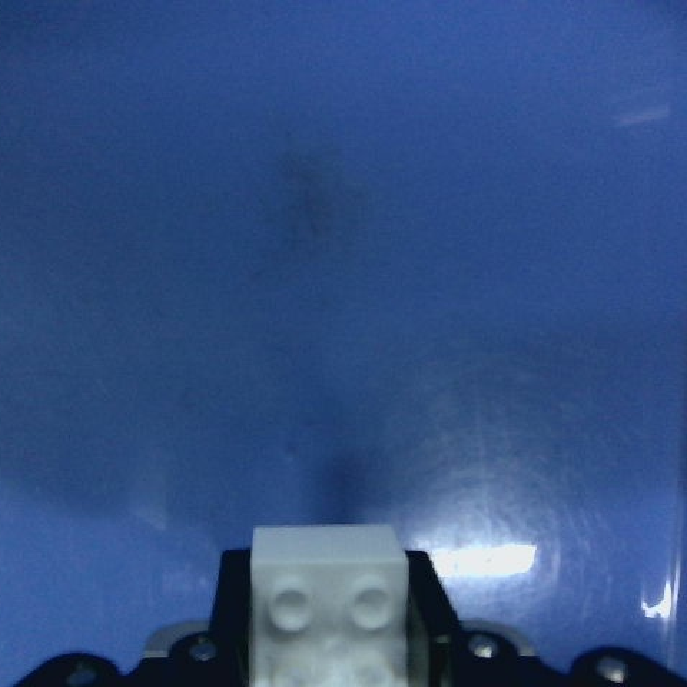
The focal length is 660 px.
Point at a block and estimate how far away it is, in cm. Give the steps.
Pixel: (328, 586)
Opposite edges: (252, 606), (405, 606)
Size in the image = 405 - 252 = 153 px
Real size ≈ 3.0 cm
Depth = focal length × real size / size in the image = 660 × 3.0 / 153 = 12.9 cm
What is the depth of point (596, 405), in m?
0.177
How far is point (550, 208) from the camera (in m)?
0.174
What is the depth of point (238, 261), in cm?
17.1
